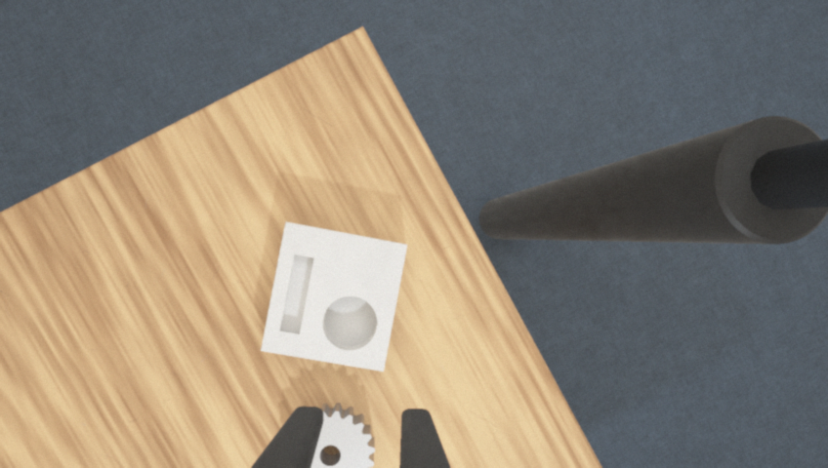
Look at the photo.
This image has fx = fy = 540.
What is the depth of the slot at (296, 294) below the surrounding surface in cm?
0.7cm
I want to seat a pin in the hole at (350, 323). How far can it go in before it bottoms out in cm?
1.4cm
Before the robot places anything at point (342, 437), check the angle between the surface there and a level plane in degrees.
0°
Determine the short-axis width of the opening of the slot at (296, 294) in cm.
1.3cm
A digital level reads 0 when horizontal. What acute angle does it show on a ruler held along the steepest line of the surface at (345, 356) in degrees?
0°
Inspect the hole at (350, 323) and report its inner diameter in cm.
3.5cm
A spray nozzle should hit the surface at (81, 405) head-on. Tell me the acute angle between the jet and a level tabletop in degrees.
90°
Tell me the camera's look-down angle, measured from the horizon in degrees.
85°
